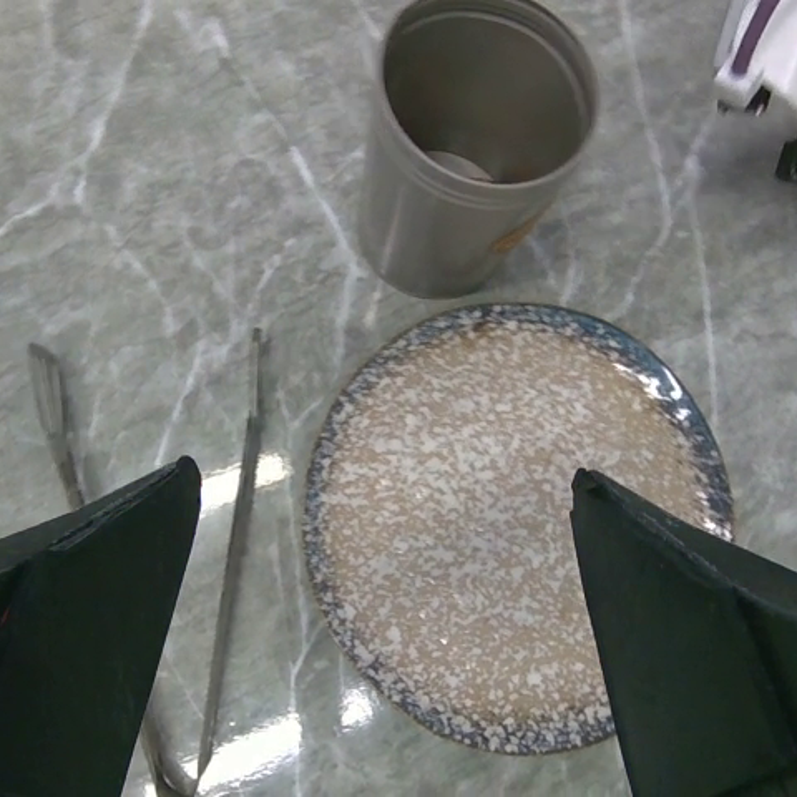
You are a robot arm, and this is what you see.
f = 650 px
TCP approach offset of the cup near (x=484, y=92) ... 29 cm
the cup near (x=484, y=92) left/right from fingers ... 4 cm right
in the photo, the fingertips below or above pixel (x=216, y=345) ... below
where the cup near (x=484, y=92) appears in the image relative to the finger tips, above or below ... above
